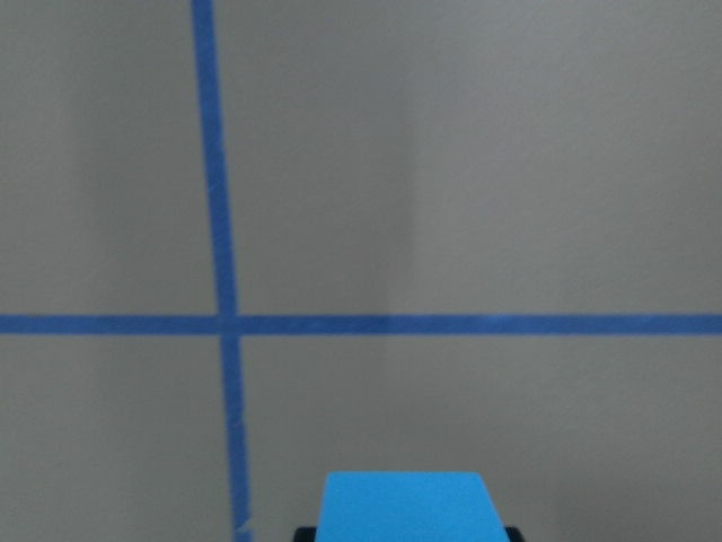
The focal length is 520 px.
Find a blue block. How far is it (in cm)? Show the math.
Location: (369, 507)
Edge pixels: (322, 506), (493, 506)
Size in the image = 493 - 322 = 171 px
Actual size: about 4.8 cm
Depth = focal length * actual size / size in the image = 520 * 4.8 / 171 = 14.6 cm
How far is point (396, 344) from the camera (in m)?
0.249
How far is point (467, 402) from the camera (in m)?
0.249
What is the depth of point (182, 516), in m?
0.268
